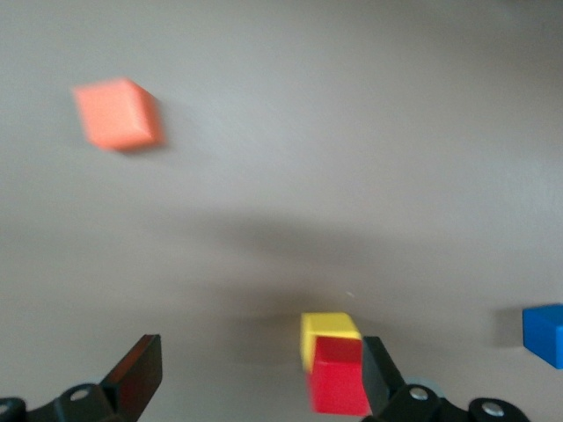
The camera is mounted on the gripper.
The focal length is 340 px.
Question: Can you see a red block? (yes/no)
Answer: Yes

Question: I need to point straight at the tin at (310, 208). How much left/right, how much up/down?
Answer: I don't see any tin in this image.

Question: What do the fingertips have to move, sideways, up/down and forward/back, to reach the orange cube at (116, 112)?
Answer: Left: 0.139 meters; up: 0.140 meters; forward: 0.150 meters

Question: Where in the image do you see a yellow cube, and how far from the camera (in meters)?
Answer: (327, 331), 0.340 meters

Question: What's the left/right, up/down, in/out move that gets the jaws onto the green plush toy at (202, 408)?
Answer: I don't see the green plush toy anywhere in the frame.

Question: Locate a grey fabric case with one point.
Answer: I don't see any grey fabric case in this image.

